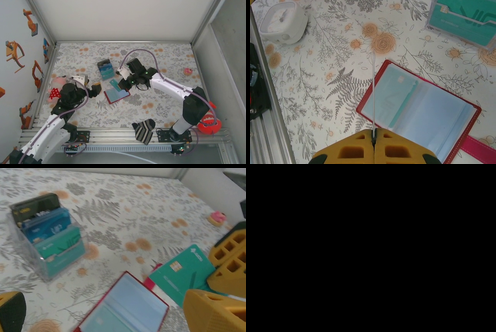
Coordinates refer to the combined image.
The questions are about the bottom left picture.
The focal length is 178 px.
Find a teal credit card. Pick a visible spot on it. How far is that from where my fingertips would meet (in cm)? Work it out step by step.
Where the fingertips would meet: pixel (103, 299), depth ≈ 9.3 cm
Teal credit card: pixel (181, 271), depth ≈ 17.5 cm
Ahead = object depth - fingertip depth = 17.5 - 9.3 = 8.2 cm
Right of the fingertips ≈ 7.8 cm
Down from the fingertips ≈ 0.3 cm
Distance = √(ahead² + right² + down²) = √(8.2² + 7.8² + 0.3²) = 11.3 cm
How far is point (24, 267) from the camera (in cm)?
29.8
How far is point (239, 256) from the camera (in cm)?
16.4
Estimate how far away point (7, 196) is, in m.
0.404
